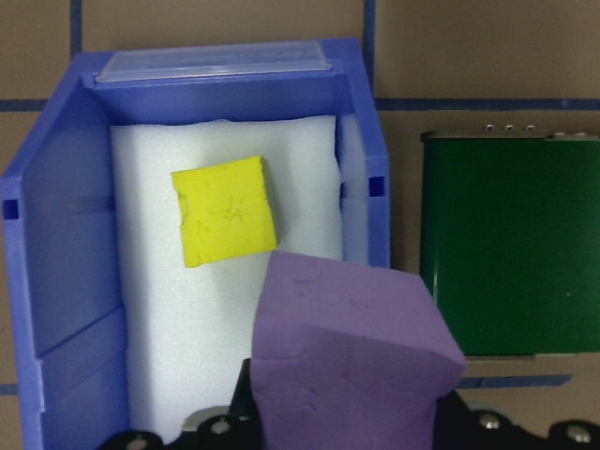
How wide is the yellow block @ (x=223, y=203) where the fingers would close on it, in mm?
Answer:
54 millimetres
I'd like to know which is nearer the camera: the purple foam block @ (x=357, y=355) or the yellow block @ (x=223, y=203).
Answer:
the purple foam block
